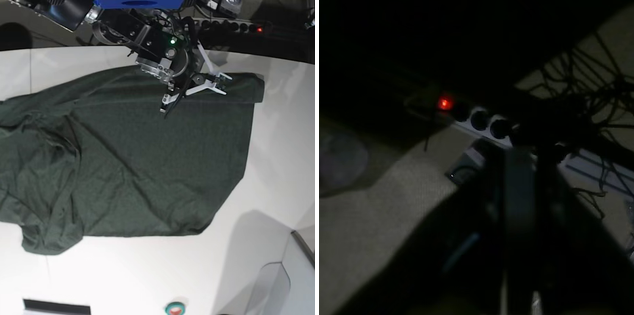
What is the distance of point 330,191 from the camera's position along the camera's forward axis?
0.917 metres

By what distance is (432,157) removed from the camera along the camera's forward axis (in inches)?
35.50

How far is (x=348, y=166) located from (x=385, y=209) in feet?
0.407

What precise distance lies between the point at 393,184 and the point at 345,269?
0.802ft

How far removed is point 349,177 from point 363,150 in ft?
0.221

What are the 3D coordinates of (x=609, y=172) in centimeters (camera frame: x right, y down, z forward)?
(27.2, 3.2, 79.3)

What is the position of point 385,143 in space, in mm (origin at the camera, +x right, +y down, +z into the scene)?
(-196, -28, 903)

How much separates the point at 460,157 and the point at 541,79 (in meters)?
0.235

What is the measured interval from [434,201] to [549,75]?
14.70 inches

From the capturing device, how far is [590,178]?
81.5 cm

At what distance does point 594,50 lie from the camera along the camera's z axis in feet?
2.613

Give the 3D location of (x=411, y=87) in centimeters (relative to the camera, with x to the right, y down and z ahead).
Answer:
(-12.7, -13.6, 82.6)

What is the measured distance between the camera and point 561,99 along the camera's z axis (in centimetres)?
80.7

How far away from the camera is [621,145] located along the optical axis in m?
0.803

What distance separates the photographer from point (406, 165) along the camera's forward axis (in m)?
0.910

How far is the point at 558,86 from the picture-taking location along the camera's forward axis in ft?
2.648

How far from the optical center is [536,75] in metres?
0.815
